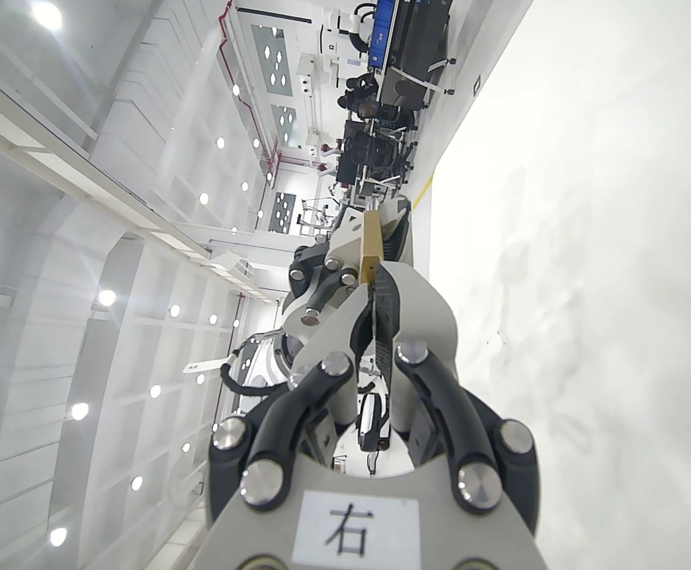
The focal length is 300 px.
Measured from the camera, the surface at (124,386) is 3.83 meters away.
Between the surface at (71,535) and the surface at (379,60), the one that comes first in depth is the surface at (379,60).
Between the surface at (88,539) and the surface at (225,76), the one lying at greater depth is the surface at (225,76).
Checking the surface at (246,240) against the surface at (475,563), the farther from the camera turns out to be the surface at (246,240).
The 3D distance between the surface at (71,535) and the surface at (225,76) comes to 6.58 meters.
